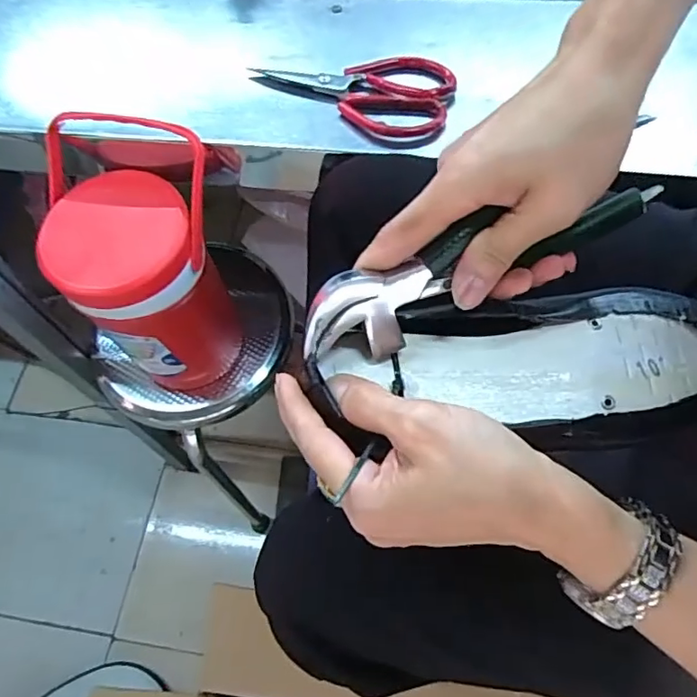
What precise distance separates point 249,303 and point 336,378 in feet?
1.65

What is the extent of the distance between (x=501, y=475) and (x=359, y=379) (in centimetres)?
7.9

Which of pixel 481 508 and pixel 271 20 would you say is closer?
pixel 481 508

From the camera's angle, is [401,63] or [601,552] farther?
[401,63]

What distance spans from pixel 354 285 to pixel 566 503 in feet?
0.42

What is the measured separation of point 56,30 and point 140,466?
816mm

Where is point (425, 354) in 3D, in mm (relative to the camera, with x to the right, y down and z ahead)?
(39, 3, 278)

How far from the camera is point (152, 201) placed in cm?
53.0

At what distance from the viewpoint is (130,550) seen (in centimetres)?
108.5

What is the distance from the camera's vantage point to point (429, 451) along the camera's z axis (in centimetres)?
22.0

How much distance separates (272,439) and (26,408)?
0.56 m

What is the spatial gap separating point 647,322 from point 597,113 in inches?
4.56

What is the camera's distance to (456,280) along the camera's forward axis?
257mm

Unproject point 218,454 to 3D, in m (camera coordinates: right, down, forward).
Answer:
(-0.270, 0.219, 1.138)

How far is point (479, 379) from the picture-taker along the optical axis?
271 millimetres

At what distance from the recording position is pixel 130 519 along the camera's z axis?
111.0cm

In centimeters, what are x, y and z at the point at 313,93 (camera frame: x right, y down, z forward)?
(-3.4, -25.1, 53.9)

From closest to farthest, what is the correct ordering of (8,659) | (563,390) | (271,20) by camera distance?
(563,390)
(271,20)
(8,659)

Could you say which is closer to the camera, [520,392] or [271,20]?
[520,392]

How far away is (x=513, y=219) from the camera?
0.790ft

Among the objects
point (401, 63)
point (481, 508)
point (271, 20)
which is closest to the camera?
point (481, 508)

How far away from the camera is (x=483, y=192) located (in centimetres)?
23.5

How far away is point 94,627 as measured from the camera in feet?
3.37
